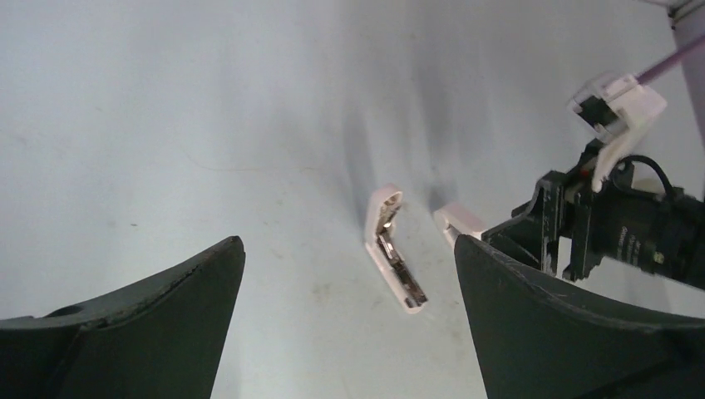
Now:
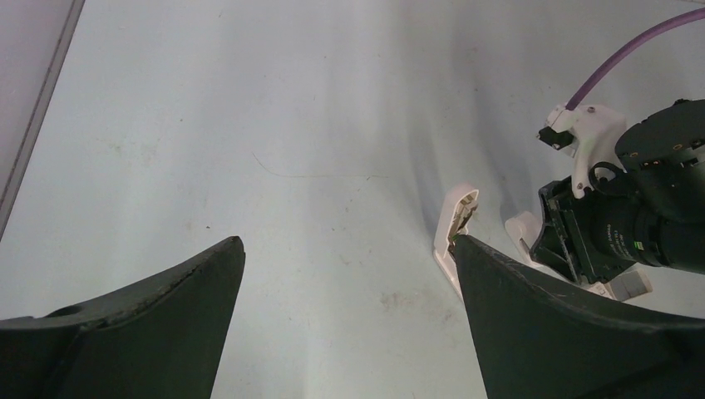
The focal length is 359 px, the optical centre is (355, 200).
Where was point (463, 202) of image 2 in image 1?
[387, 203]
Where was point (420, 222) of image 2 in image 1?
[352, 214]
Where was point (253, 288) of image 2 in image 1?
hidden
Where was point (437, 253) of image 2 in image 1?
[368, 244]
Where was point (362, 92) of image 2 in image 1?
[296, 81]
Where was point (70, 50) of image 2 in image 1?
out of view
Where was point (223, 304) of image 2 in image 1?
on the gripper
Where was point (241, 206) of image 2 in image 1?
[169, 202]
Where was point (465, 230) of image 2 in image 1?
[391, 225]
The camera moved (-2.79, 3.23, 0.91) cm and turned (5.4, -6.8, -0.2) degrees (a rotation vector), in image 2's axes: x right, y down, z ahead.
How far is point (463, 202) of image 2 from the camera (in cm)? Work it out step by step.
Same point in image 1: (387, 203)
Lens distortion: small
Without the rotation = (387, 203) rotated by (-5.4, 6.8, 0.2) degrees = (431, 238)
Disparity in y = 238 - 202 = 36 px
Pixels from centre = 238 - 200 = 38 px
Depth = (focal length × move down - pixels from centre × move ahead) / disparity = (359 × 3.23 - 38 × 0.91) / 36 = (1159.57 - 34.58) / 36 = 1124.99 / 36 = 31.2 cm
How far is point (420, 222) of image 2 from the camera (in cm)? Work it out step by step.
Same point in image 1: (352, 214)
Lens distortion: small
Without the rotation = (352, 214) rotated by (-5.4, 6.8, 0.2) degrees = (395, 248)
Disparity in y = 248 - 222 = 26 px
Pixels from centre = 248 - 200 = 48 px
Depth = (focal length × move down - pixels from centre × move ahead) / disparity = (359 × 3.23 - 48 × 0.91) / 26 = (1159.57 - 43.68) / 26 = 1115.89 / 26 = 42.9 cm
